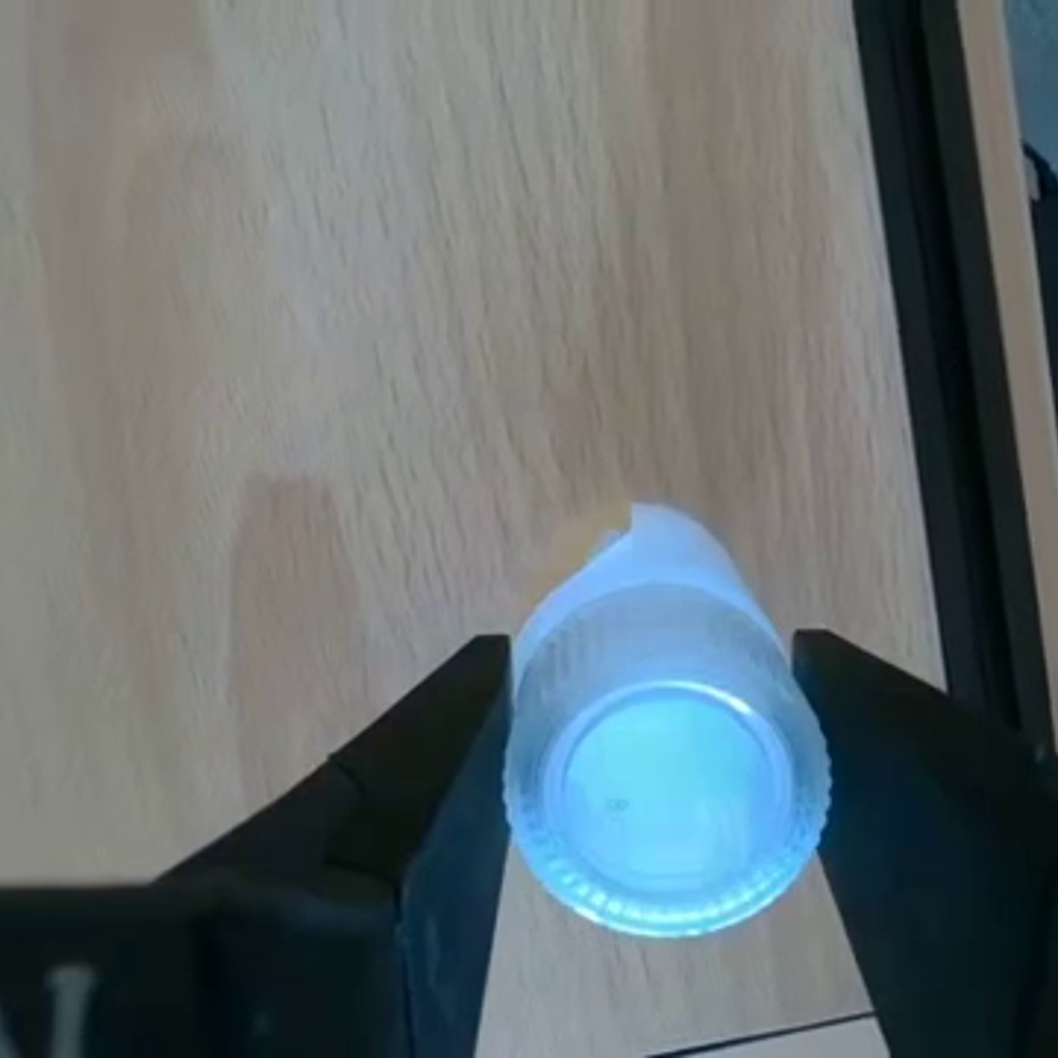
Pushing the paler wooden board at (171, 310) leftward: does that bring it nearer the image centre? Answer: No.
Which side of centre would the paler wooden board at (171, 310) appear on in a copy of this photo wrongly mirrored left-to-right twice, right or left? Answer: Left.
